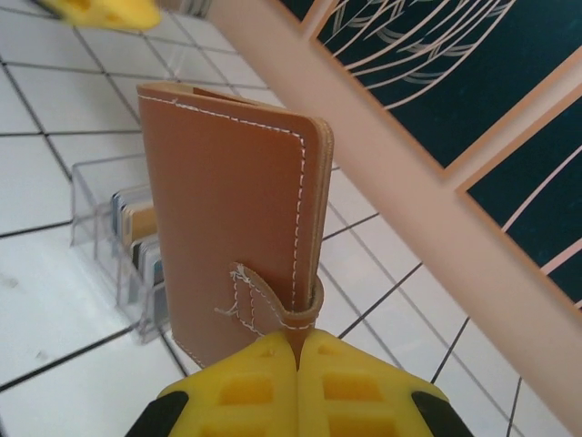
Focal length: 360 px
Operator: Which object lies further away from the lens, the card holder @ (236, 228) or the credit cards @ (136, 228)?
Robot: The credit cards, by depth.
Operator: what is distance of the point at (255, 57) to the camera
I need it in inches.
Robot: I'd say 26.7 in.
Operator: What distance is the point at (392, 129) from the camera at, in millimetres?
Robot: The depth is 554 mm.
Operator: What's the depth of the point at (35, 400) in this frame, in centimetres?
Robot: Depth: 20.2 cm.
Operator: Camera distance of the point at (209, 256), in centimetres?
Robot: It's about 10.9 cm away.
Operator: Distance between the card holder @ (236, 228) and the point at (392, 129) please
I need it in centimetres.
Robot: roughly 51.0 cm
